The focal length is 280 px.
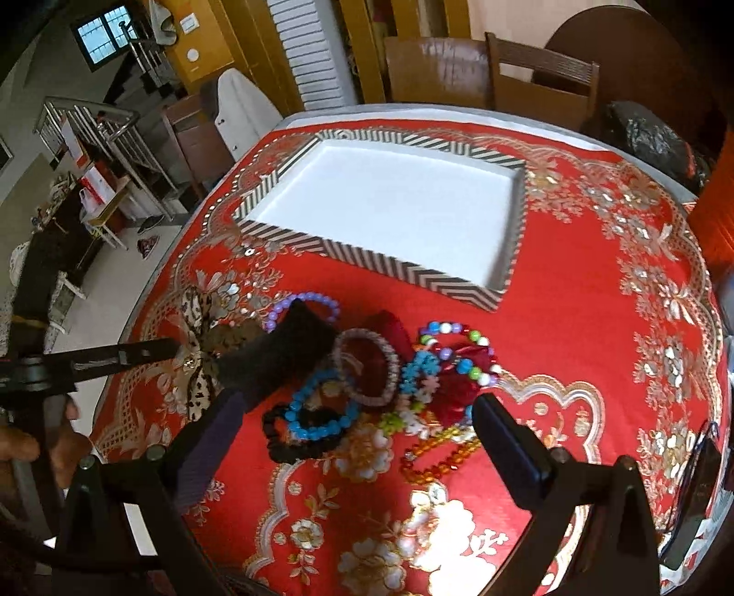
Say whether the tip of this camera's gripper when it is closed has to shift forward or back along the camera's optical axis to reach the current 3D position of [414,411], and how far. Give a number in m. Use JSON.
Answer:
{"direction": "forward", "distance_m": 0.072}

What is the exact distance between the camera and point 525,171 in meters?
0.275

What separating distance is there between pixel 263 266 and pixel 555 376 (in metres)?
0.329

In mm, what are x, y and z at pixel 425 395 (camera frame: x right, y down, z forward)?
(52, 61, 197)

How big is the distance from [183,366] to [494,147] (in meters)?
0.545

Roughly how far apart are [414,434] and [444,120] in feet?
1.738

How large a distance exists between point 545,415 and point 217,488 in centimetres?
30.1

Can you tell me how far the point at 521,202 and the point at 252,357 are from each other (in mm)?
313

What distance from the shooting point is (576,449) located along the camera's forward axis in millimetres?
160

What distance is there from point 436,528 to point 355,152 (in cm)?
48.4

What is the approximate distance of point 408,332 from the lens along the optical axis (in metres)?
0.245

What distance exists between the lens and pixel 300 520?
18.3 cm

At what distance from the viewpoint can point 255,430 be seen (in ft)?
0.747

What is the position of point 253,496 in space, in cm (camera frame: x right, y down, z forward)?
(-8.9, 16.2, 19.8)

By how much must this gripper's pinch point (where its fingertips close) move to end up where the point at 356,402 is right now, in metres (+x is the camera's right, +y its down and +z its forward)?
(0.000, 0.033, 0.083)

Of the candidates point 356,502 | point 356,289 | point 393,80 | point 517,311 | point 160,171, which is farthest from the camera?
point 160,171

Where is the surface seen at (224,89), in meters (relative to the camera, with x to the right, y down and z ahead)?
(-0.435, -0.751, 0.638)

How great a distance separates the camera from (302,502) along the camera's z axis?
7.51 inches

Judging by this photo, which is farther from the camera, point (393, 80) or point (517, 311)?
point (393, 80)

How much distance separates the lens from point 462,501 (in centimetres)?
16.8

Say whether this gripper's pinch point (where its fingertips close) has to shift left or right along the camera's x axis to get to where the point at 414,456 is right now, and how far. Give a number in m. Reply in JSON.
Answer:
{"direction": "right", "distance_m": 0.045}

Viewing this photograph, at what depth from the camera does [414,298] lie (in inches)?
10.19

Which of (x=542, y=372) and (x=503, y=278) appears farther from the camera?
(x=503, y=278)

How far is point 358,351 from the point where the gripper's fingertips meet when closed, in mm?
88

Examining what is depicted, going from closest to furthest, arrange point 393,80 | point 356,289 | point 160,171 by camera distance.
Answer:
point 356,289 → point 393,80 → point 160,171

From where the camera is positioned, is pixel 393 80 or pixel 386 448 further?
pixel 393 80

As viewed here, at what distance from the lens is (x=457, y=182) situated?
1.051ft
